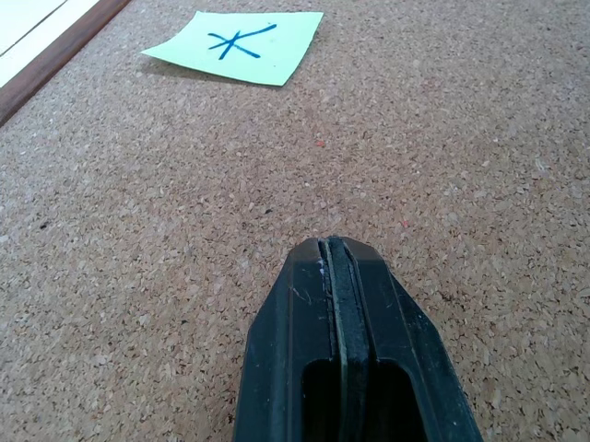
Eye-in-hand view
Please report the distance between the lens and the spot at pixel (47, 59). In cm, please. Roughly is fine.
The spot at pixel (47, 59) sits about 19 centimetres away.
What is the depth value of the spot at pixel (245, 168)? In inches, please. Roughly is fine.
Depth: 5 inches.
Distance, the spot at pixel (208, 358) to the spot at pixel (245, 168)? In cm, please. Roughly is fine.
Best guess: 7 centimetres.
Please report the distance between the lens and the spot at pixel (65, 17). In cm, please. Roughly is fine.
Maybe 21 centimetres.
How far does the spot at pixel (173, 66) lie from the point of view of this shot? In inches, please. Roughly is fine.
7 inches or so.
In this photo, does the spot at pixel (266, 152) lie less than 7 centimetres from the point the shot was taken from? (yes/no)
No.
